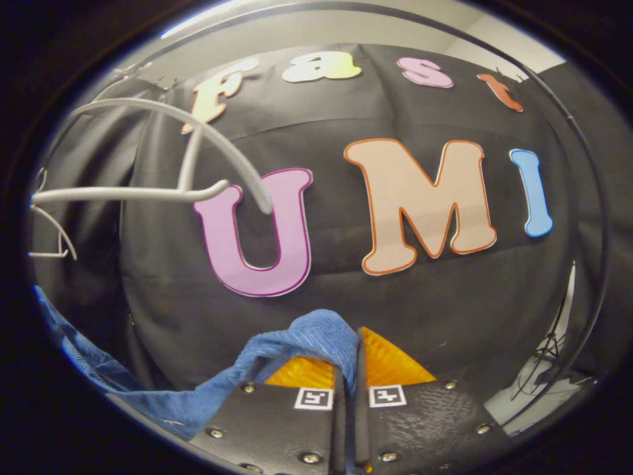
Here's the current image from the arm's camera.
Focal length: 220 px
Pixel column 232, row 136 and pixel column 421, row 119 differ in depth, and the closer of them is pixel column 421, row 119.
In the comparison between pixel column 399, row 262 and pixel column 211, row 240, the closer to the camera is pixel column 399, row 262.
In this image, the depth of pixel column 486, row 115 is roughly 38cm.
